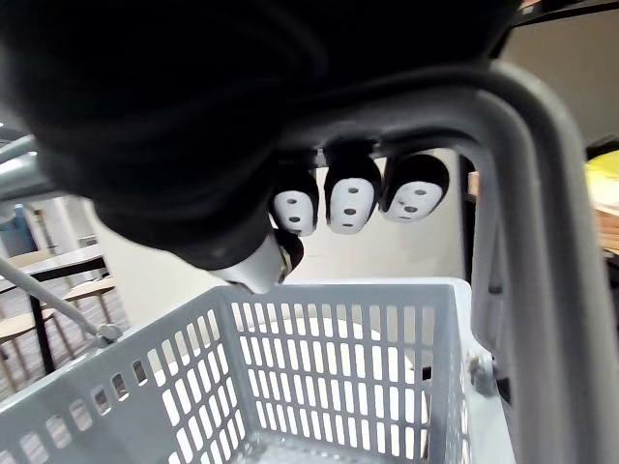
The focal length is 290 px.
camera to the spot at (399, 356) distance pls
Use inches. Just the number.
10.2
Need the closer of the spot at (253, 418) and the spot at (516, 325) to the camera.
spot at (516, 325)
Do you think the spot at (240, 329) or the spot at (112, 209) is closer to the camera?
spot at (112, 209)
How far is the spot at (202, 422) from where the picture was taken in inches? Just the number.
11.5
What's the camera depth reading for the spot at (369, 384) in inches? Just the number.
10.8
